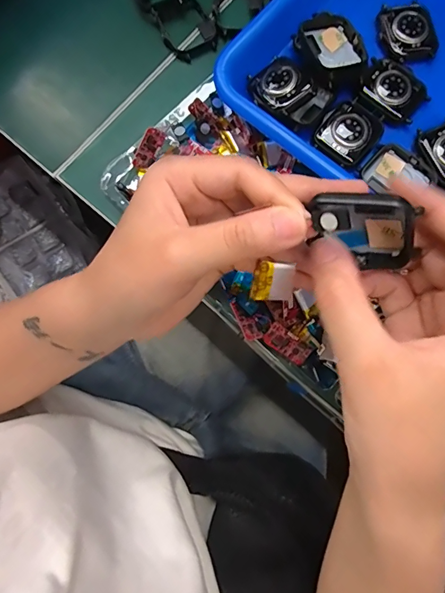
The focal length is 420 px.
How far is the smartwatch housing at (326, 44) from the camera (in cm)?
27.5
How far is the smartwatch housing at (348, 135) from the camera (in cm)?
27.6
